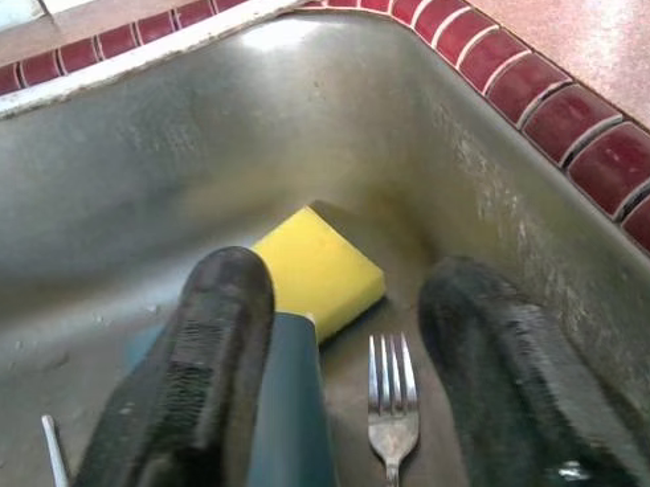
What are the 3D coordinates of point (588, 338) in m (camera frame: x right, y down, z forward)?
(0.065, 0.024, 0.134)

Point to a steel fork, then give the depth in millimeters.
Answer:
[391, 414], 241 millimeters

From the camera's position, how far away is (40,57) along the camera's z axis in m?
0.247

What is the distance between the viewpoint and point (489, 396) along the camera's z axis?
0.242ft

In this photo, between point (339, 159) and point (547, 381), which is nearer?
point (547, 381)

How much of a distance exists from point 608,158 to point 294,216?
203mm

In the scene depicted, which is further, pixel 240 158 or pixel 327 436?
pixel 240 158

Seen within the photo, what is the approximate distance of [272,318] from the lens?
0.306 feet

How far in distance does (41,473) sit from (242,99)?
0.223 meters

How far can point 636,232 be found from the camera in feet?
0.356

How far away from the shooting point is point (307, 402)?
18.7 centimetres

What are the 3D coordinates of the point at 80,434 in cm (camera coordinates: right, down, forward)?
(-13.4, 10.5, 28.6)

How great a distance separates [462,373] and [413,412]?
16.6 centimetres

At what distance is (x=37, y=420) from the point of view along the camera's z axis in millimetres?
300

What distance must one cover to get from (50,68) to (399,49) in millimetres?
160

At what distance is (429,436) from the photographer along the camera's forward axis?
0.231 m

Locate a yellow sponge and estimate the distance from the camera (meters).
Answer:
(318,269), 0.279 meters

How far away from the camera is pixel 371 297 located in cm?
27.2

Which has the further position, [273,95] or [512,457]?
[273,95]
